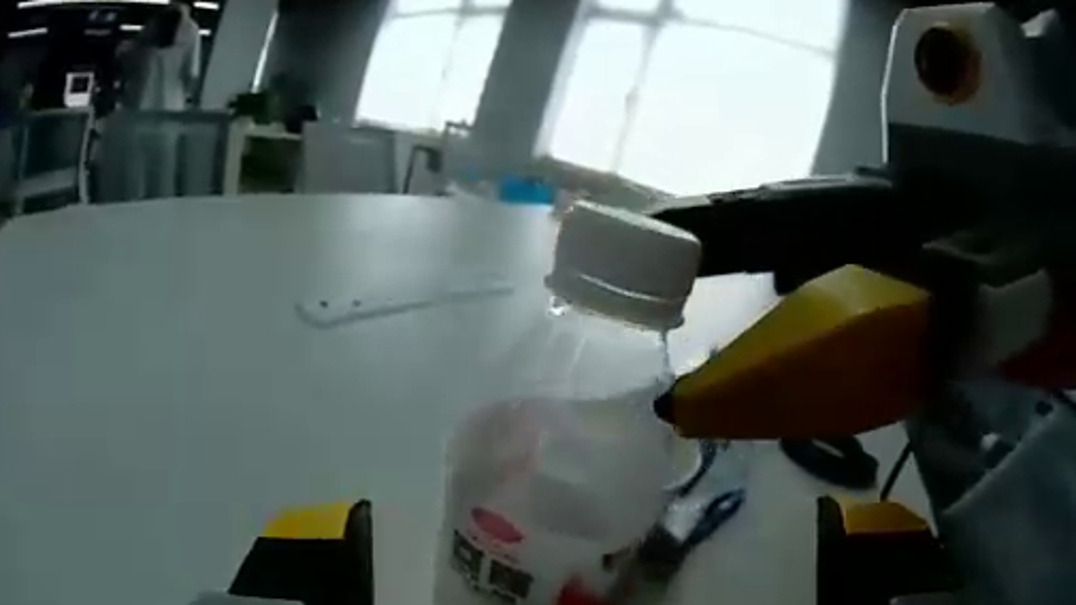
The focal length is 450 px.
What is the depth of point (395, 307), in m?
0.443
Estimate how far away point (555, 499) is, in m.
0.095
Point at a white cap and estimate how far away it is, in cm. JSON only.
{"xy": [621, 260], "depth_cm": 8.8}
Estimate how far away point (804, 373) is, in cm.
7.4
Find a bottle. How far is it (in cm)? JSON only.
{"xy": [550, 480], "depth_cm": 9.5}
